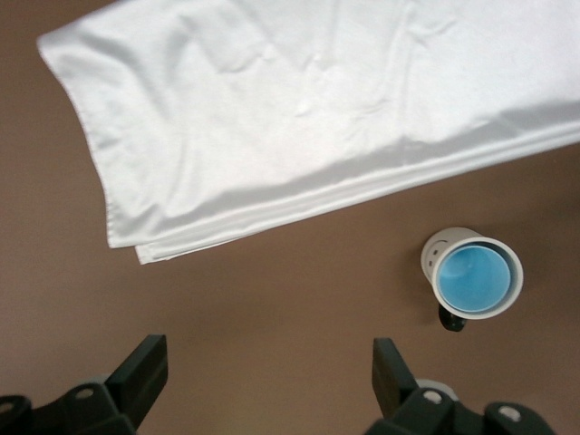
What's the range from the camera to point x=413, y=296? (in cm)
48.1 centimetres
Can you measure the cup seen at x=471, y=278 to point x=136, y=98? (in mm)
510 millimetres
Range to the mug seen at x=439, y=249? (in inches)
16.0 inches
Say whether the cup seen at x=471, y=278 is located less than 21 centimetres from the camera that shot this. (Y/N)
N
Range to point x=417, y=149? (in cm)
44.1 centimetres
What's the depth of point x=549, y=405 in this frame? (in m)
0.479 metres
